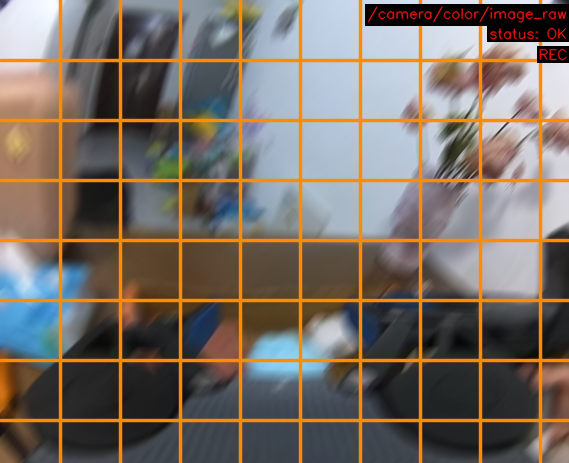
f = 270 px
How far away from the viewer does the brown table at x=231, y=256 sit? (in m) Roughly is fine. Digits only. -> 0.43
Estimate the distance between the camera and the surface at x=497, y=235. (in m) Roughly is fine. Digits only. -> 0.54
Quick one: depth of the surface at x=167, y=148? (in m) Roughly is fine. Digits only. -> 2.50
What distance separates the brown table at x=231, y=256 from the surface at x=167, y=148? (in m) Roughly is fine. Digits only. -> 2.55
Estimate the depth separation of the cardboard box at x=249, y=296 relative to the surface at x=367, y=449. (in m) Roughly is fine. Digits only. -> 0.24
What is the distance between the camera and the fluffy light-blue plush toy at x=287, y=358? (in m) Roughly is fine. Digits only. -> 0.24
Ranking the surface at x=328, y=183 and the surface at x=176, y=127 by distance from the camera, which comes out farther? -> surface at x=176, y=127
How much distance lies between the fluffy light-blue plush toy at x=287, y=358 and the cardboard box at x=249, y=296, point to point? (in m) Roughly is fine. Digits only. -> 0.08
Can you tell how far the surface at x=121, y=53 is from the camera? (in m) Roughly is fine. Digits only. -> 2.77
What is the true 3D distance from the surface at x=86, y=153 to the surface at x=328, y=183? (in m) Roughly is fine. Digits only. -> 3.10
